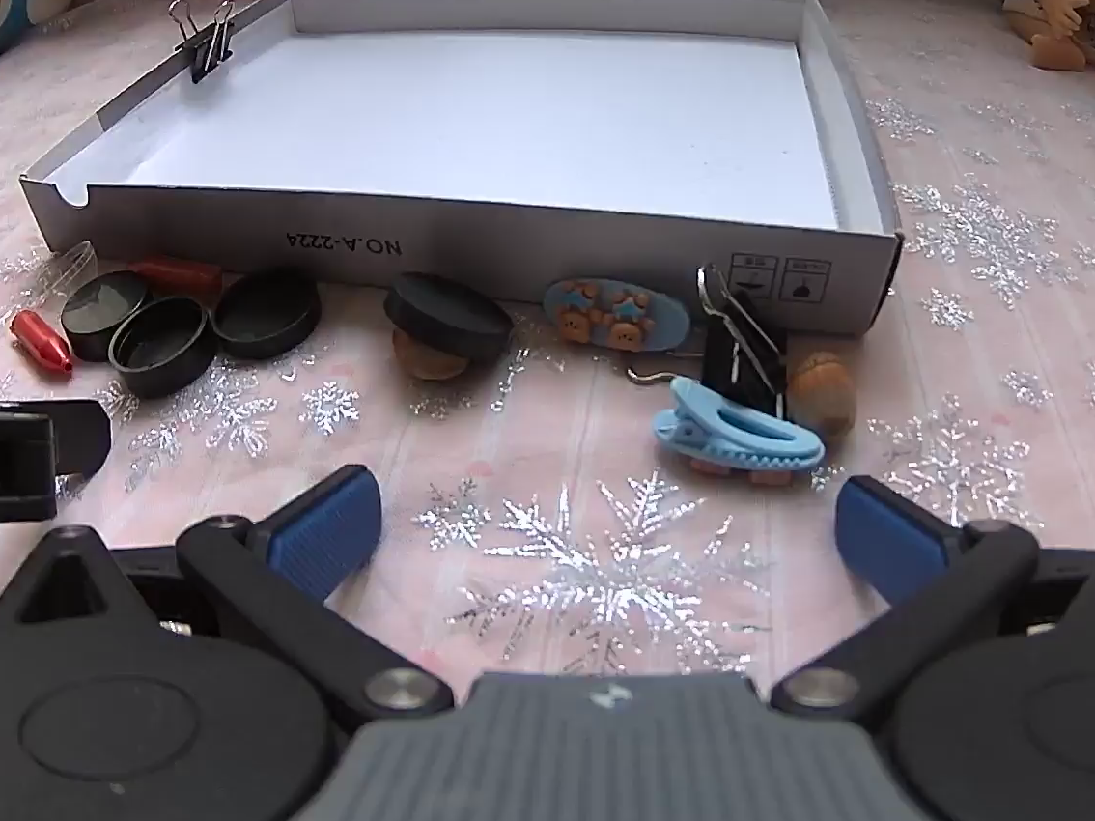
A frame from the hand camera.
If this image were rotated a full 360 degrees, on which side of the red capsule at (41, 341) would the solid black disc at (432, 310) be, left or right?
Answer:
Right.
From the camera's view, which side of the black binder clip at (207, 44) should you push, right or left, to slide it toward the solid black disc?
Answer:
Left.
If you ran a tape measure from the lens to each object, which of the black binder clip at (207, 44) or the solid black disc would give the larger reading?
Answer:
The black binder clip.
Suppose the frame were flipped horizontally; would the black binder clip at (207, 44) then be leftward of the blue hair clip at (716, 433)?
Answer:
No.
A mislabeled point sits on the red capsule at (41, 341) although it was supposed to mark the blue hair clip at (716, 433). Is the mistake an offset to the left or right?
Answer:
Left.
